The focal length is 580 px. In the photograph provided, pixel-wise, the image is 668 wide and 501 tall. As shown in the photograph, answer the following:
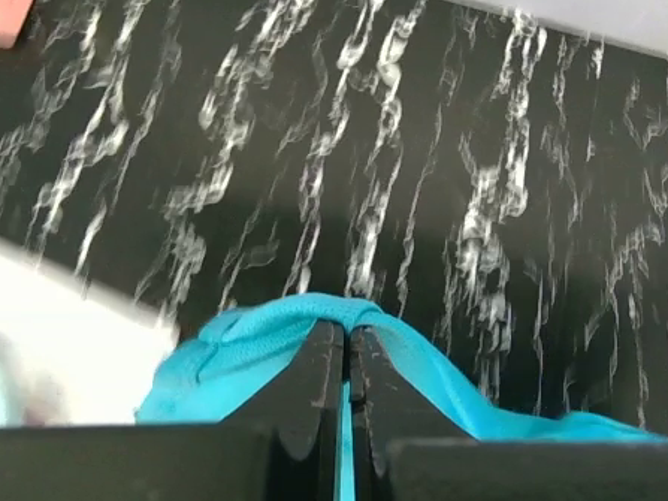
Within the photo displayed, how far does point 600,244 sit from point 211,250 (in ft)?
1.223

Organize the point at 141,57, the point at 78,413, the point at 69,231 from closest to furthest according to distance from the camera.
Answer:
the point at 78,413 < the point at 69,231 < the point at 141,57

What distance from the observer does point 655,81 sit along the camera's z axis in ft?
1.975

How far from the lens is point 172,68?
0.574 m

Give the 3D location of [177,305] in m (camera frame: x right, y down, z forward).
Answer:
(-0.139, 0.049, 0.524)

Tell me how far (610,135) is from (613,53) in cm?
9.5

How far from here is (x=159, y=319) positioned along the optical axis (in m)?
0.517

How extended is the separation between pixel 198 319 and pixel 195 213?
9.8cm

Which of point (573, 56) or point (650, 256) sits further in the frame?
point (573, 56)

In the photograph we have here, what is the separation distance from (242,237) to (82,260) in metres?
0.143

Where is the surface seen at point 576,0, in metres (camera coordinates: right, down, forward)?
(0.241, -0.249, 0.570)

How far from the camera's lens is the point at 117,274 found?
528 mm

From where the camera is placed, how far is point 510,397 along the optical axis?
0.522 meters

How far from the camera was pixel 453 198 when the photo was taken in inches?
22.08

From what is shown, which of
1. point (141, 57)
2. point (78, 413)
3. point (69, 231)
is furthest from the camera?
point (141, 57)

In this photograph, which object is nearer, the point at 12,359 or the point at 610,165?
the point at 12,359

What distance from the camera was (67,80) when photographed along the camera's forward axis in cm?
56.5

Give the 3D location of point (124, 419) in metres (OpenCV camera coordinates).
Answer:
(-0.176, 0.143, 0.495)

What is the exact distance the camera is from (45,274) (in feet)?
1.711

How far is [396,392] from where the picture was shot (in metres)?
0.094

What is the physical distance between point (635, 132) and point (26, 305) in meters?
0.609

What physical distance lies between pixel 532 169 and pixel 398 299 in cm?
19.0

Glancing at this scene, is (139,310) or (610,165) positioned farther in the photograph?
(610,165)
